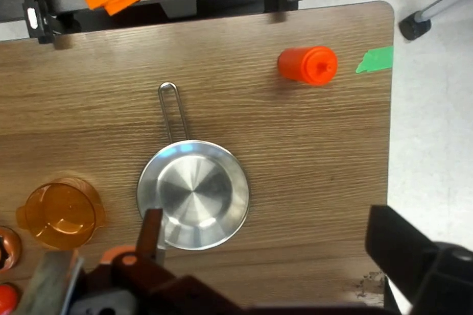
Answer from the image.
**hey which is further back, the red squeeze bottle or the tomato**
the tomato

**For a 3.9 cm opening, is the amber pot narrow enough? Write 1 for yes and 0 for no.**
0

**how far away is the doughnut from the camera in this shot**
~46.9 cm

